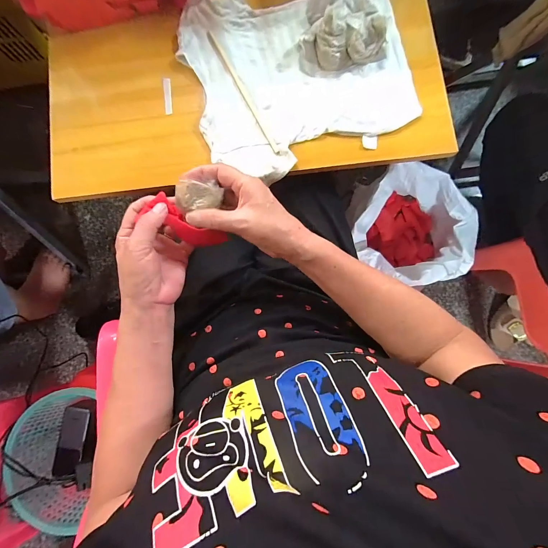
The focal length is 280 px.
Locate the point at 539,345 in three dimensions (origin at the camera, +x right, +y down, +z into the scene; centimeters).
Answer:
(55.4, 14.9, 58.6)

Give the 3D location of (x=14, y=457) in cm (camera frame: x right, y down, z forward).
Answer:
(-47.4, 33.5, 51.3)

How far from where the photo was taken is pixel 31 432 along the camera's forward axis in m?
0.544

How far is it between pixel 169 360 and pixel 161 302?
76 millimetres

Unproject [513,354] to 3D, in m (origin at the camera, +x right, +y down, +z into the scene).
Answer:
(0.715, 0.241, 0.840)

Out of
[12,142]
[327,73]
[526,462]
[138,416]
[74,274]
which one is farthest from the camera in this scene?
[12,142]

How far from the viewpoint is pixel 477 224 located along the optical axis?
66.6 cm

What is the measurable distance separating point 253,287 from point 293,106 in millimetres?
275

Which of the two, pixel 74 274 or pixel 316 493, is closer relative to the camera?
pixel 316 493

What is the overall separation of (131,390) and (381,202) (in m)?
0.617

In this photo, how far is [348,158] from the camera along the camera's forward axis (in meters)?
0.414

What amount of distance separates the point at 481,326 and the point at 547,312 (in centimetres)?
33.5

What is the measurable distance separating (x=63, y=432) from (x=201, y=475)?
1.836 ft

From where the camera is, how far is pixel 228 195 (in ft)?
1.068

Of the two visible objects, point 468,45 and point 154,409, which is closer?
point 154,409

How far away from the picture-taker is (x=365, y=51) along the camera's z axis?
0.403 metres

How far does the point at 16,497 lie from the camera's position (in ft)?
1.663

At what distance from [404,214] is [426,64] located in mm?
411

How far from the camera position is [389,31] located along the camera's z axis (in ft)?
1.409

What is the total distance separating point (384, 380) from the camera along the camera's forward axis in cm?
22.3

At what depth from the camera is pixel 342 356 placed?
0.251 m

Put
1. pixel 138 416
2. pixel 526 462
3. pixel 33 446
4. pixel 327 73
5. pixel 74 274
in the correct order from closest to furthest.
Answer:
pixel 526 462
pixel 138 416
pixel 327 73
pixel 33 446
pixel 74 274

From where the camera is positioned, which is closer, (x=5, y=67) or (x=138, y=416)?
(x=138, y=416)
